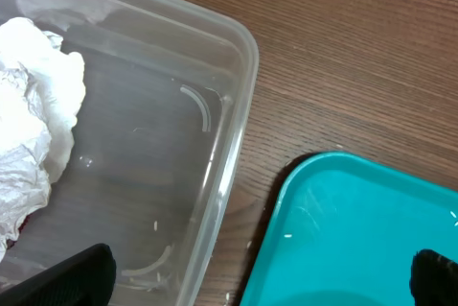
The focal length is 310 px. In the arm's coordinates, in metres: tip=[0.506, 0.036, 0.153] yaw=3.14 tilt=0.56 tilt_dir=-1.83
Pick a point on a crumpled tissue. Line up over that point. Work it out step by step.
Crumpled tissue: pixel (10, 122)
Where the gripper would land: (231, 210)
Gap right in the image ≈ -0.130 m
Gap up in the image ≈ 0.056 m
Image right, in the arm's axes = (cos(yaw), sin(yaw)) = (cos(3.14), sin(3.14)) = (-1.000, 0.002)
Image up, in the arm's axes = (-sin(yaw), cos(yaw)) = (-0.002, -1.000)
Move = gap right × image right + gap up × image up = -0.130 × (-1.000, 0.002) + 0.056 × (-0.002, -1.000) = (0.130, -0.056) m
Target = tip + move = (0.506, 0.036) + (0.130, -0.056) = (0.636, -0.020) m
Length of the move = √(0.130² + (-0.056)²) = 0.142 m
Already lined up (within 0.02 m)? 0.142 ≥ 0.02, so no
